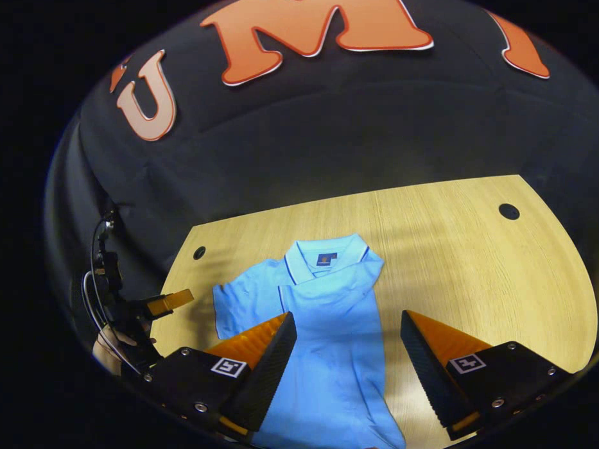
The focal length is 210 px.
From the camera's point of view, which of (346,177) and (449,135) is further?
(346,177)

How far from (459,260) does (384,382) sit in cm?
25.8

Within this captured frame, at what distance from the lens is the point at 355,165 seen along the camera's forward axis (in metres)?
0.423

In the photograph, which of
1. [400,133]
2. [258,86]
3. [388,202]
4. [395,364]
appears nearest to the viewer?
[395,364]

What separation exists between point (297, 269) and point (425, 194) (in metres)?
0.353

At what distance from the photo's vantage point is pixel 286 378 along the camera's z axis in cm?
23.1

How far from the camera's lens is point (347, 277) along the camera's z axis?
0.324m

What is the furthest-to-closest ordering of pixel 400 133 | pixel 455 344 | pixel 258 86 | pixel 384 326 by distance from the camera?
pixel 400 133 > pixel 258 86 > pixel 384 326 > pixel 455 344

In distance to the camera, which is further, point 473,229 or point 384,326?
point 473,229

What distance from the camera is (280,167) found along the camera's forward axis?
0.454 meters

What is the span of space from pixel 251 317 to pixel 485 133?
2.072 ft

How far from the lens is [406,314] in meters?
0.119

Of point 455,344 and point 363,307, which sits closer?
point 455,344

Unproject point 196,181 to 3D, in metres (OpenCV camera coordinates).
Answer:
(-0.292, -0.134, 0.513)

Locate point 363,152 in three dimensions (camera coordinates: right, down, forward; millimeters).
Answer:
(127, -170, 388)

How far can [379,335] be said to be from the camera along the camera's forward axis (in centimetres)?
24.1

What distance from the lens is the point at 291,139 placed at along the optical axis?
380 millimetres

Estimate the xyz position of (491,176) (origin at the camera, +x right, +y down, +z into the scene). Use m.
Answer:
(0.501, -0.156, 0.357)

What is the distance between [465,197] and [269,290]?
488mm

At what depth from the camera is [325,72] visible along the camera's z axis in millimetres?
248

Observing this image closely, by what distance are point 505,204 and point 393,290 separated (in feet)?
1.173

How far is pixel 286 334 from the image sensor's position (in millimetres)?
120

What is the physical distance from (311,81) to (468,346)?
409 millimetres
